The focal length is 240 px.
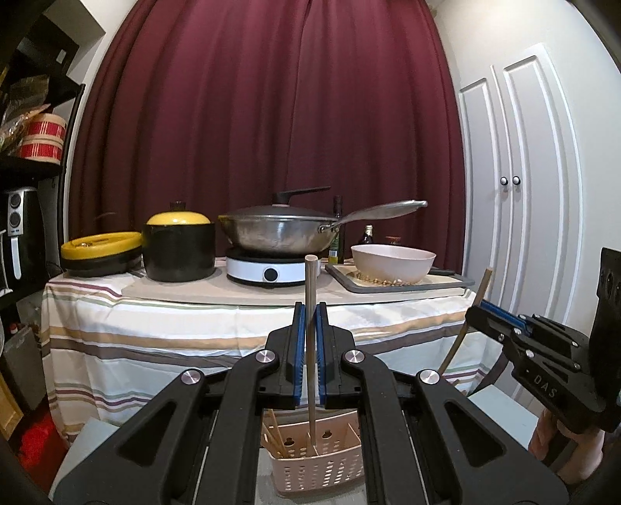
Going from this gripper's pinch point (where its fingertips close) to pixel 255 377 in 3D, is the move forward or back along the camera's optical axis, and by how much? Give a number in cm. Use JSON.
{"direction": "back", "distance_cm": 6.3}

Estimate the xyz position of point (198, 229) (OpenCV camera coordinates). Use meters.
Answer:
(-0.282, -0.054, 0.552)

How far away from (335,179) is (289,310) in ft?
2.060

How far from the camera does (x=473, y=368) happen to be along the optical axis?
0.481 meters

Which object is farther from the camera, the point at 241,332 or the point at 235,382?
the point at 241,332

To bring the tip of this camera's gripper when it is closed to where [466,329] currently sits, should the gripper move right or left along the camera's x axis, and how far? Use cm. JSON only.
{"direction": "right", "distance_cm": 13.2}

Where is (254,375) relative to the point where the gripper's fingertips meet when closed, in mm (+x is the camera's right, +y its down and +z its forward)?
(-18, 5, -62)

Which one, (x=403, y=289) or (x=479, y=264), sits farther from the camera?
(x=479, y=264)

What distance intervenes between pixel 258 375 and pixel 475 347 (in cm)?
64.8

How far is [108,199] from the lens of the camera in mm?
708

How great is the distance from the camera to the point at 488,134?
2.529 feet

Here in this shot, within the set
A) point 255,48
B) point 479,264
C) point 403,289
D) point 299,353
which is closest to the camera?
point 299,353

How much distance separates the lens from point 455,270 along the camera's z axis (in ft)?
3.000

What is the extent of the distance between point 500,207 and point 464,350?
0.672 meters

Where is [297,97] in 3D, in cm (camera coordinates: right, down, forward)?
(-5.1, -61.5, 81.8)

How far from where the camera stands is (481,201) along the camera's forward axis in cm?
88.7

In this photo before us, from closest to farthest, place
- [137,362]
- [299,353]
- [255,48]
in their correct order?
[299,353] < [137,362] < [255,48]

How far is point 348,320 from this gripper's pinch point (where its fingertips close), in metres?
0.358

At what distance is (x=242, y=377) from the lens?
6.6cm

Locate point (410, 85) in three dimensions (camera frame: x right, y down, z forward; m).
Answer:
(0.480, -0.799, 0.878)

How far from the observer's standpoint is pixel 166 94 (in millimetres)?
694

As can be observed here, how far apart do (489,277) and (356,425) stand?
30.2 cm

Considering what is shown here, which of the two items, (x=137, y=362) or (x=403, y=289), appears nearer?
(x=137, y=362)

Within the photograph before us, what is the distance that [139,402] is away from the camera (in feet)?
1.209

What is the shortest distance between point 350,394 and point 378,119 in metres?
1.071

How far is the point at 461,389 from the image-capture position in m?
0.478

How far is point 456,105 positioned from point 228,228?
44.09 inches
